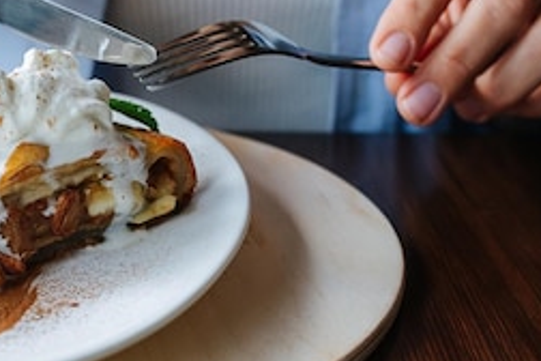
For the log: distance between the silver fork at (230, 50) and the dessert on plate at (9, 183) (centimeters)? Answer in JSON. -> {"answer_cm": 13.8}
